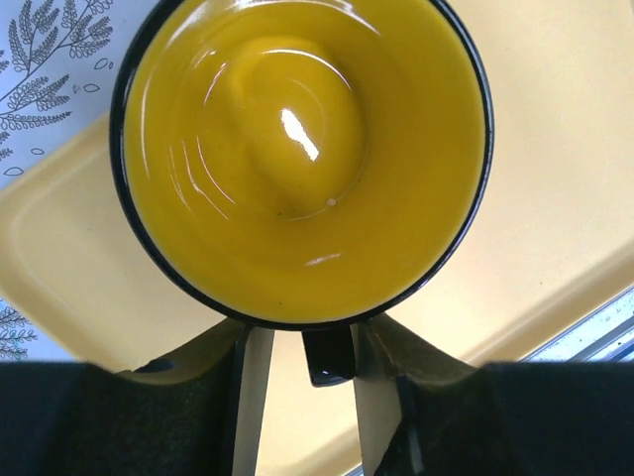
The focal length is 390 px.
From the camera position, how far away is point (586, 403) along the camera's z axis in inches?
1.28

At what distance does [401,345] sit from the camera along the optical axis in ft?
0.289

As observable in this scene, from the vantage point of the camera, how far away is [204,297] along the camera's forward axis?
0.322 ft

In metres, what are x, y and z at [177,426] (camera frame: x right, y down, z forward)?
(-0.020, 0.026, 0.055)

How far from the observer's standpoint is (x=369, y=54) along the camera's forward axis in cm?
11.9

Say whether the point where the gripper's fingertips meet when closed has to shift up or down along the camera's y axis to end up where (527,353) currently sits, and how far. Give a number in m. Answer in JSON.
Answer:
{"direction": "down", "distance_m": 0.046}

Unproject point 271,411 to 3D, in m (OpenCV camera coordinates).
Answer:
(-0.026, 0.093, 0.213)

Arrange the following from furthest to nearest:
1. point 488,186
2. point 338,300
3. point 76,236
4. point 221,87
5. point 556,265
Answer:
point 556,265 → point 488,186 → point 76,236 → point 221,87 → point 338,300

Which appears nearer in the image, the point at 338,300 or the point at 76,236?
the point at 338,300

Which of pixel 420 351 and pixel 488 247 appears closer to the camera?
pixel 420 351

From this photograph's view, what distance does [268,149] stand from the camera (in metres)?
0.145

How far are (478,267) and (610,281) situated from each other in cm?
8.4

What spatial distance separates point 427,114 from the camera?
0.367ft

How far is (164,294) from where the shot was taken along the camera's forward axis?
0.180 meters

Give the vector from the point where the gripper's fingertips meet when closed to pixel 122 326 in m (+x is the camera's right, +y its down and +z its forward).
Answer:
(-0.090, 0.021, 0.033)

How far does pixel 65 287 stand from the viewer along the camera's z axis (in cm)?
17.1

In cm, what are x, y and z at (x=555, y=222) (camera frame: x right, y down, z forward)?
(12.6, -1.1, 20.4)

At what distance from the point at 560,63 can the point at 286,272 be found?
0.163 m

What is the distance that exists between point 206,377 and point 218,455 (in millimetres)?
19

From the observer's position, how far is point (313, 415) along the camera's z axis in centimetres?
21.9

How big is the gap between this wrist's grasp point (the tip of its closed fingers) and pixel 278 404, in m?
0.096

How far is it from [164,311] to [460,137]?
5.92 inches

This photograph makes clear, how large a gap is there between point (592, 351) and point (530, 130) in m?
0.156

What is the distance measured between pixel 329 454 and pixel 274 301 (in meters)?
0.166

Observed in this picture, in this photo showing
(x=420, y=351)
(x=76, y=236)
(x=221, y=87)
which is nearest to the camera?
(x=420, y=351)

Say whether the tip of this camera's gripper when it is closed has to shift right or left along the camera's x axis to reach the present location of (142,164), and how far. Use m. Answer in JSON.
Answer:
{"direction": "left", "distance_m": 0.040}

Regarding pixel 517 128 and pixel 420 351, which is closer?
pixel 420 351
